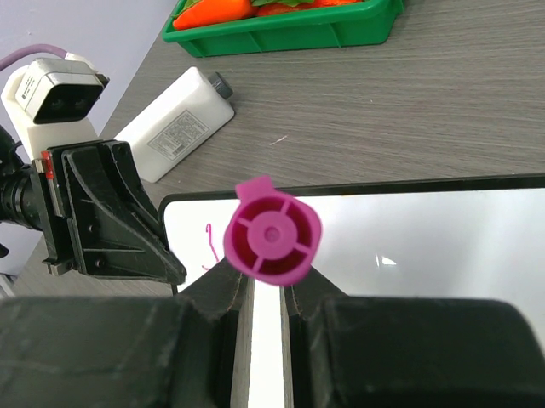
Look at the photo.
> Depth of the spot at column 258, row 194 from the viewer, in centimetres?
6.6
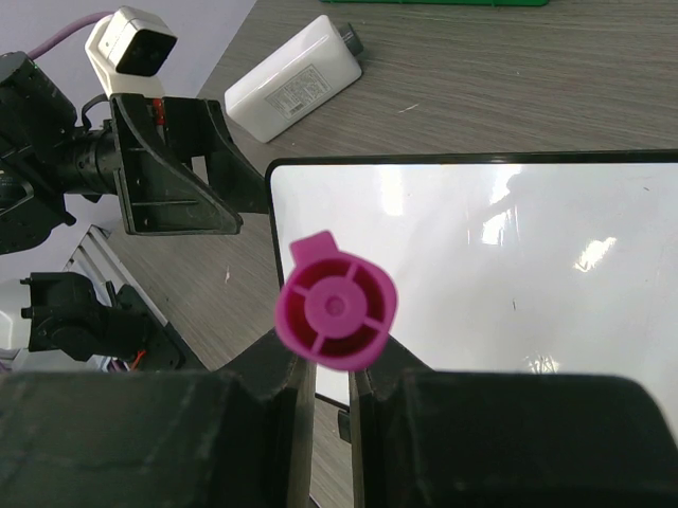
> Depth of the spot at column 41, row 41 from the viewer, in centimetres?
58.7
